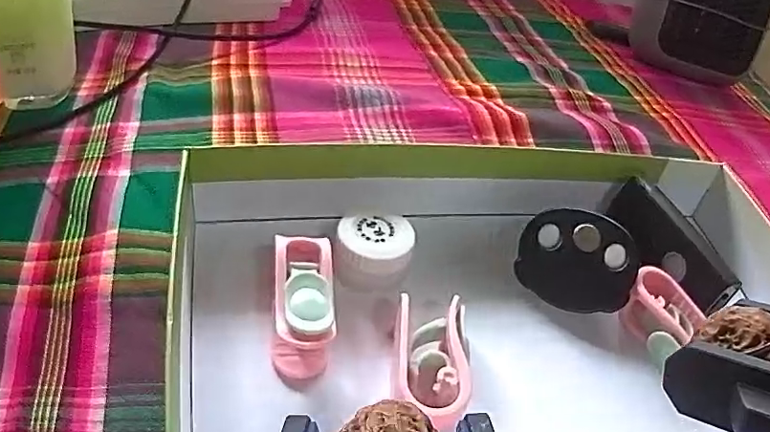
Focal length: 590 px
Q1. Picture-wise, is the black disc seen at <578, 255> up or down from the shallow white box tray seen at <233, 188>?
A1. down

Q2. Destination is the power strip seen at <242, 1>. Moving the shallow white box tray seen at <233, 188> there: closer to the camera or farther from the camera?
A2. farther

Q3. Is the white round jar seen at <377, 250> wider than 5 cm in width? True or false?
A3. False.

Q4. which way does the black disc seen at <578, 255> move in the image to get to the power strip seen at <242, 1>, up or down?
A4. up

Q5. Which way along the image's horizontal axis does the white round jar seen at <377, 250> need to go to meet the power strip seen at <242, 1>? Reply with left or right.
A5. left

